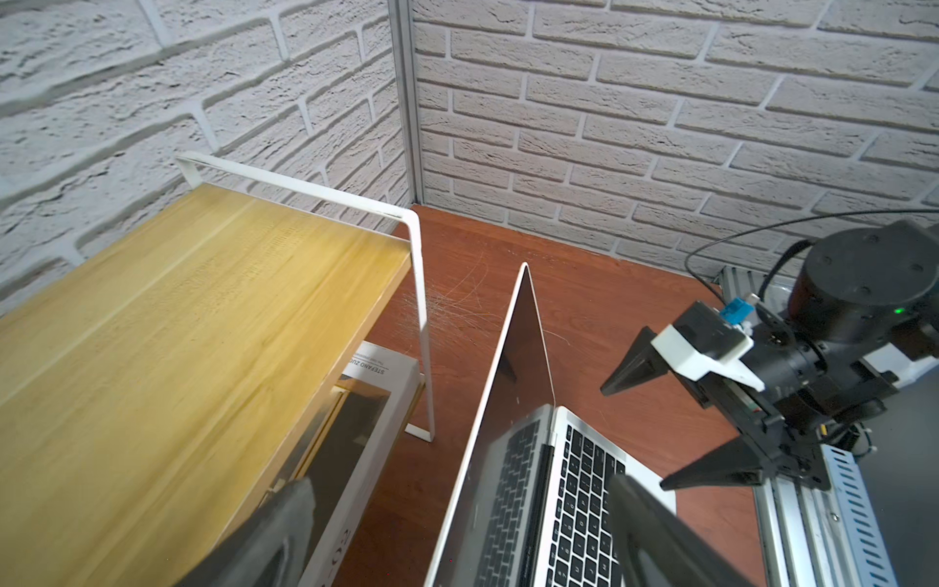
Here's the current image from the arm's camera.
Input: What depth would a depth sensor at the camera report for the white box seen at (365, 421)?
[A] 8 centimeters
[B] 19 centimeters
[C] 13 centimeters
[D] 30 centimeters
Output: [D] 30 centimeters
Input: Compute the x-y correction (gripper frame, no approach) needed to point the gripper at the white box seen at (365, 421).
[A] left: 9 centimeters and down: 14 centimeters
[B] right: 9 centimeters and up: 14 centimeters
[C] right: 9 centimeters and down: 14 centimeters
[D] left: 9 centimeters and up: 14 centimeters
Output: [A] left: 9 centimeters and down: 14 centimeters
